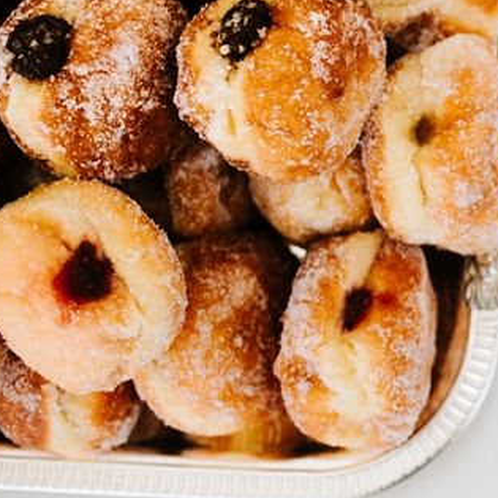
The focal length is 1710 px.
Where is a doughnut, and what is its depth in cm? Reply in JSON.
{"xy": [451, 147], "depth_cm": 61.6}
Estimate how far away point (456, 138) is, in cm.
61.7
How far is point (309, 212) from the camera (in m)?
0.640
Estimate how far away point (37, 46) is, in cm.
57.6
